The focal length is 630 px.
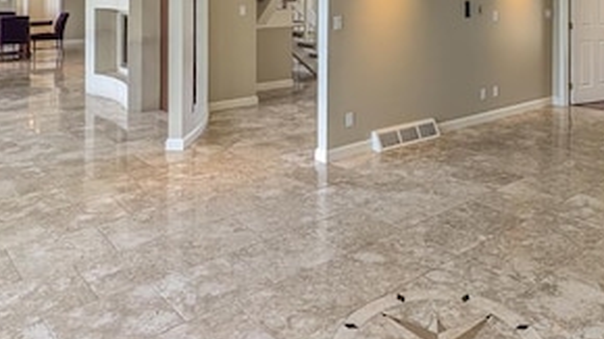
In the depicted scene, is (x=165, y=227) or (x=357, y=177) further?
(x=357, y=177)

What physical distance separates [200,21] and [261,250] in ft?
12.0

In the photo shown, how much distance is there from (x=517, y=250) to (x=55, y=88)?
830 centimetres

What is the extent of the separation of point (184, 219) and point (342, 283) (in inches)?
57.8

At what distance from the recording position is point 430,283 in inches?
127

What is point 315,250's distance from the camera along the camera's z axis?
3738 mm

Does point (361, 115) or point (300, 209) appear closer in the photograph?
point (300, 209)

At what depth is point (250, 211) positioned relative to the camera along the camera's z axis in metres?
4.48

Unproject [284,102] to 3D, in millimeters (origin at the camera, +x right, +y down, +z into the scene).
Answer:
(-210, -925, 8709)

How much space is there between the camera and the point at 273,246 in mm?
3836

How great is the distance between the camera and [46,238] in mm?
4142

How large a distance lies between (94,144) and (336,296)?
13.5 feet

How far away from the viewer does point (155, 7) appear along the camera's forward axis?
24.7 feet

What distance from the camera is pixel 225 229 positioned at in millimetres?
4141

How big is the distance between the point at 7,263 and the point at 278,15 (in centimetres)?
632

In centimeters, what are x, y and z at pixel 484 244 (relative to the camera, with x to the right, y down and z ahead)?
(109, 44, 368)

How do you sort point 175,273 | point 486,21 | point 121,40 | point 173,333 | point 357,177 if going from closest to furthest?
point 173,333, point 175,273, point 357,177, point 486,21, point 121,40

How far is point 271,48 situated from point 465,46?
3652 mm

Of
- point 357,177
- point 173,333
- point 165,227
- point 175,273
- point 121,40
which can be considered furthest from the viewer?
point 121,40

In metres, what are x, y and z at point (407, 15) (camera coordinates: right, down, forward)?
(1.07, -1.56, 6.17)

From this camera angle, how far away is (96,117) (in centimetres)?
785

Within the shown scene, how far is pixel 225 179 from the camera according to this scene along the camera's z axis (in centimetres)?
526

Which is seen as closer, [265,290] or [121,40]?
[265,290]
